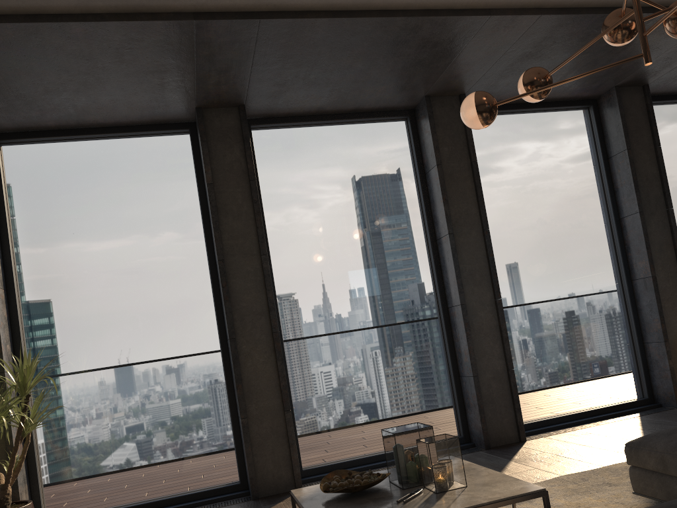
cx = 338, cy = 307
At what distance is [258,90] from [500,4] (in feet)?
5.89

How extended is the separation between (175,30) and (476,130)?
2.95 metres

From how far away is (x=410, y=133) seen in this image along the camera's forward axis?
5.21 meters

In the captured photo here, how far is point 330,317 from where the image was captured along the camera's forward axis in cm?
489

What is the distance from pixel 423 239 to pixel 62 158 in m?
3.01

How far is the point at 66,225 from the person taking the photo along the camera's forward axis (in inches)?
176

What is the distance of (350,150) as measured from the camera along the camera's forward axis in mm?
5077

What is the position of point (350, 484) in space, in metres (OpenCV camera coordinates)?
(0.06, 0.85, 2.80)

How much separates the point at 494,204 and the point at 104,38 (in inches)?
136

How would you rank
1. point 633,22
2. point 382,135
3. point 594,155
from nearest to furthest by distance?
point 633,22 < point 382,135 < point 594,155

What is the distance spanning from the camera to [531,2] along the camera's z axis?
3.85m

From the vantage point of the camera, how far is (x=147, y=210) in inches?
182

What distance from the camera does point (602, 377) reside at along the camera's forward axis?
17.8 feet

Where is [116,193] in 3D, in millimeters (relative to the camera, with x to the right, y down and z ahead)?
(-1743, -896, 4587)

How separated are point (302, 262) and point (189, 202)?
1.03m

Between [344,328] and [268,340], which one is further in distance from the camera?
[344,328]

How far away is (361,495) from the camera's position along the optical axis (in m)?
2.73

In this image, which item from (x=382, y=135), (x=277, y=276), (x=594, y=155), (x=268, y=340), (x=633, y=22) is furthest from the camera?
(x=594, y=155)

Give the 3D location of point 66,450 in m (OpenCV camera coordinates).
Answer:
(-2.01, 1.05, 4.32)

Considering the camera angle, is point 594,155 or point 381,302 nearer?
point 381,302

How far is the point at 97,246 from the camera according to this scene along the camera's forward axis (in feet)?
14.8

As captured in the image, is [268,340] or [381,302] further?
[381,302]

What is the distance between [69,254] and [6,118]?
3.43ft
